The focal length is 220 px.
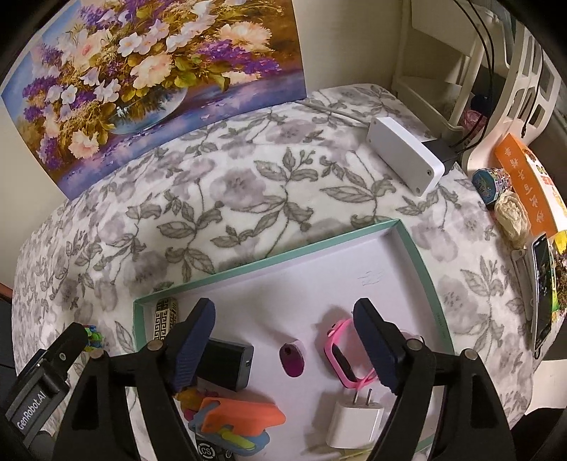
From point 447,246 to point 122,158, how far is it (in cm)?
54.1

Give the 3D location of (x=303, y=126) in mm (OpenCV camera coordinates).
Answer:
(31, -176, 293)

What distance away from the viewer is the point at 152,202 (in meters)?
0.27

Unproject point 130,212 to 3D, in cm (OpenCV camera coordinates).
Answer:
(-22.1, -4.5, 26.0)

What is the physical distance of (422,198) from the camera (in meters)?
0.23

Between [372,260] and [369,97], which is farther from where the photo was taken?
[369,97]

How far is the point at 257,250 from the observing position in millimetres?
224

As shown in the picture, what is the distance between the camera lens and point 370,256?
20.5 cm

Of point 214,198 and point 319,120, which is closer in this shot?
point 214,198

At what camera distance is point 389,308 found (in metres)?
0.18

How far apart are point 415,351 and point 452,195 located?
263 mm

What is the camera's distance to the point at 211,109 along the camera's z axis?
0.997 ft

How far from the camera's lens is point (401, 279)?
191 mm

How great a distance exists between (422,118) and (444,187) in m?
0.23

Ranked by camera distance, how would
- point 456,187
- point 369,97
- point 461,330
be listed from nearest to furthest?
point 461,330
point 456,187
point 369,97

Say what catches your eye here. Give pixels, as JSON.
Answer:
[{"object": "orange packet", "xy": [528, 184]}]

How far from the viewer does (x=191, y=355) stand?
0.255 feet

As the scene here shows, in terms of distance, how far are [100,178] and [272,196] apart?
38.9 centimetres
